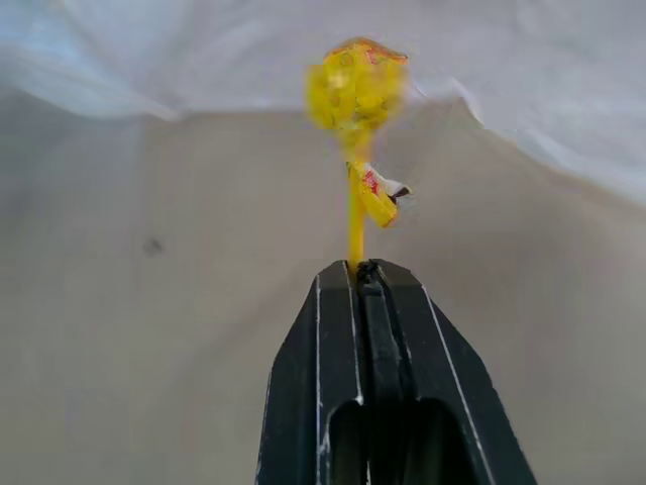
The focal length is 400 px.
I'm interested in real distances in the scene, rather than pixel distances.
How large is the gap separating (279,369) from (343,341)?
11 millimetres

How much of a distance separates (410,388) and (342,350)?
0.038ft

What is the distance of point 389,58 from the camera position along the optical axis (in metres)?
0.103

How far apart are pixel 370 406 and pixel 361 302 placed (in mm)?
20

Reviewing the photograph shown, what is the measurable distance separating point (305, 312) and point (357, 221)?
0.039 meters

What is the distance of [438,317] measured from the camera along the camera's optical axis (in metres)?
0.069

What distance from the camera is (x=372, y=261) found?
0.091 m

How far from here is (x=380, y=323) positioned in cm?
6.8

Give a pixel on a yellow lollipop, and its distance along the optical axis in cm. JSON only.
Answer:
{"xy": [355, 91], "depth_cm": 10.1}

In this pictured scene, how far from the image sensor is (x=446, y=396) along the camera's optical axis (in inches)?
2.19

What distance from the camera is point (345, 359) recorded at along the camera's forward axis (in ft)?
0.199

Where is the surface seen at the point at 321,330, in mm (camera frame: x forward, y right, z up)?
(66, 1, -15)

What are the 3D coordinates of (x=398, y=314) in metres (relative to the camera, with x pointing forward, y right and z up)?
(0.068, 0.014, -0.012)

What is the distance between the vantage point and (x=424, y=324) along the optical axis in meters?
0.067

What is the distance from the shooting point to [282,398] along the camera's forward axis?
5.8 centimetres
